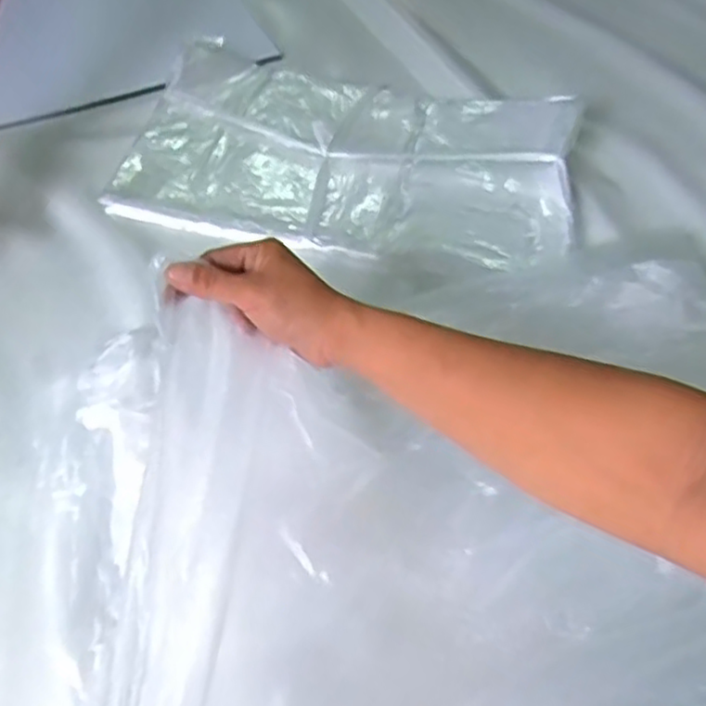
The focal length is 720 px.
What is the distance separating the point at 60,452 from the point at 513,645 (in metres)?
0.323

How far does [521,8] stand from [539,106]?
0.203 m

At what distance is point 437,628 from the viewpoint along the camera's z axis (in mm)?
436

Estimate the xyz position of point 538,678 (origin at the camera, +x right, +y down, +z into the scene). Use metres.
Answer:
(0.107, 0.188, 0.414)

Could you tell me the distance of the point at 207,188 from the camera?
0.673m

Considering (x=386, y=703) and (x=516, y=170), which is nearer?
(x=386, y=703)

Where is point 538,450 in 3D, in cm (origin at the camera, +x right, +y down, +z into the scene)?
(9.5, 5.0, 36.4)

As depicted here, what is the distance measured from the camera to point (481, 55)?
80.7 cm

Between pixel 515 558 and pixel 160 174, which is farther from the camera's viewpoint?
pixel 160 174

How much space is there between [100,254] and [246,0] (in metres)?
0.431

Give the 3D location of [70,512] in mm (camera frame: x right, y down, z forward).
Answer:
(-186, 105, 474)

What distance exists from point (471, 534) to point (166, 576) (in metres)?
0.207

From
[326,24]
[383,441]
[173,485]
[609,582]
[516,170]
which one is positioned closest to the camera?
[173,485]

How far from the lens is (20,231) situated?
0.642 meters

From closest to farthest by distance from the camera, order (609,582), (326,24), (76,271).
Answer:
(609,582), (76,271), (326,24)

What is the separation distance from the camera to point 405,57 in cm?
80.9

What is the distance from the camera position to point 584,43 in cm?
82.0

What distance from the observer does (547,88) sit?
30.45 inches

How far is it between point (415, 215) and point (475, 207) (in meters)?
0.062

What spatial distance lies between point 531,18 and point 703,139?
0.817ft

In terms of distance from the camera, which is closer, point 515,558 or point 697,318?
point 515,558

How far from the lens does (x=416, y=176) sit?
680 millimetres

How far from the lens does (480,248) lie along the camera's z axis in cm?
63.5
